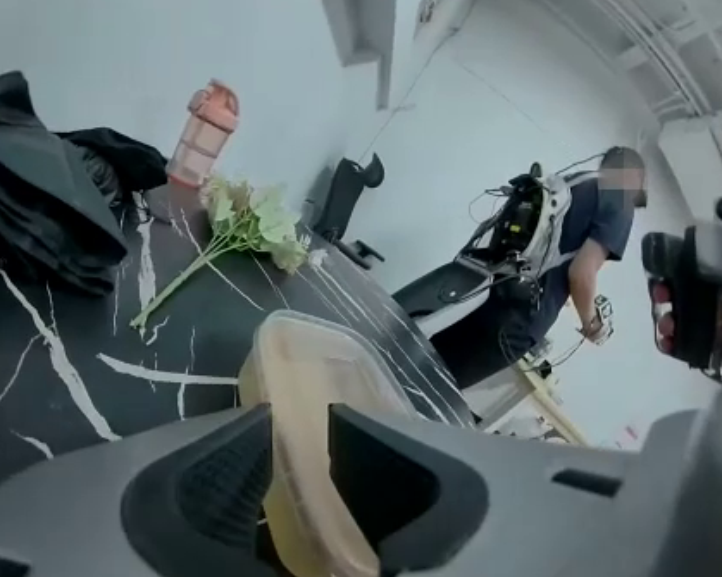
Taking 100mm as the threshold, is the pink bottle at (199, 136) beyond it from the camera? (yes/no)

yes

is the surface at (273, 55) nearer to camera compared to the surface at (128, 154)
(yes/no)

no

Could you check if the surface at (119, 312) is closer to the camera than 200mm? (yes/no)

yes

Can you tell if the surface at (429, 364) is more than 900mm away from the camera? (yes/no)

no

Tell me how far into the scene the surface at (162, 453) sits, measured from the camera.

55mm

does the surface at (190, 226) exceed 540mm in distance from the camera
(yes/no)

no

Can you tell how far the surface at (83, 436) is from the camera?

65mm

